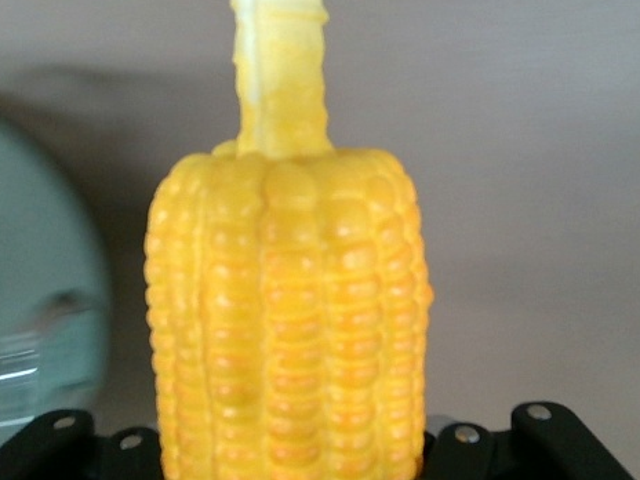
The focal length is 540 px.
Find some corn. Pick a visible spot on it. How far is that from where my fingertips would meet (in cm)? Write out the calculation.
Where the fingertips would meet: at (311, 380), depth ≈ 16.4 cm
Corn: at (290, 294), depth ≈ 8.3 cm
Ahead = object depth - fingertip depth = 8.3 - 16.4 = -8.1 cm
Right of the fingertips ≈ 0.2 cm
Down from the fingertips ≈ -4.3 cm
Distance = sqrt(ahead^2 + right^2 + down^2) = sqrt((-8.1)^2 + 0.2^2 + (-4.3)^2) = 9.2 cm
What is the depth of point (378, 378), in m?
0.09
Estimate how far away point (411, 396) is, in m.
0.10
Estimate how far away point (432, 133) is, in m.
0.32
